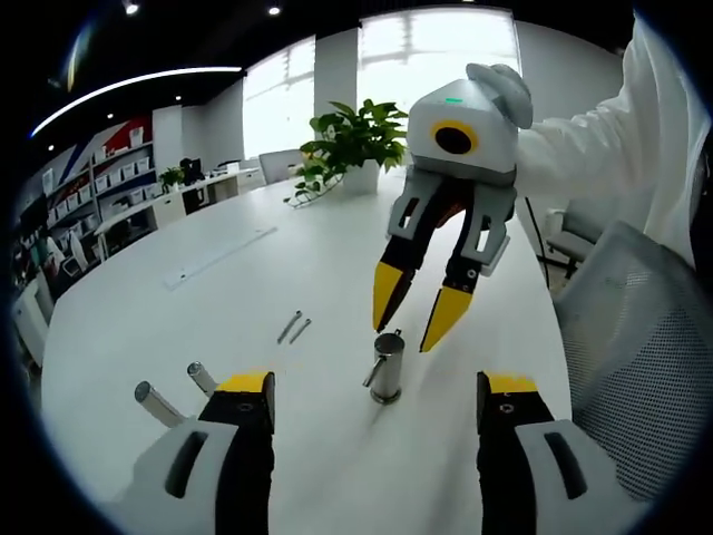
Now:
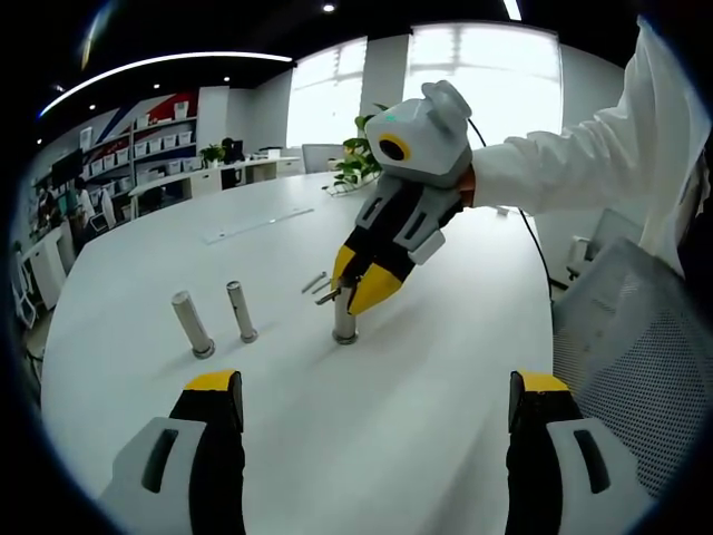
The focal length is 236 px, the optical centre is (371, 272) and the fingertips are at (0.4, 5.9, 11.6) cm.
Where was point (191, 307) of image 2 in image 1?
[155, 396]
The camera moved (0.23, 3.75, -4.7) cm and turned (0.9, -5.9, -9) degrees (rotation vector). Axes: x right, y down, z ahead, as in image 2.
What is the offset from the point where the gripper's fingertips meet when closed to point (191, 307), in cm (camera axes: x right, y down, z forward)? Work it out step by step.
Same point in image 1: (155, 396)
Lens distortion: too large to triangulate
Depth by eye ≈ 15.8 cm
Right of the camera ≈ -15.5 cm
Down from the camera ≈ 3.1 cm
Offset = (right, down, depth) − fingertips = (-15.5, 3.1, 15.8) − (0.4, 5.9, 11.6) = (-15.9, -2.8, 4.2) cm
Between the fingers? no
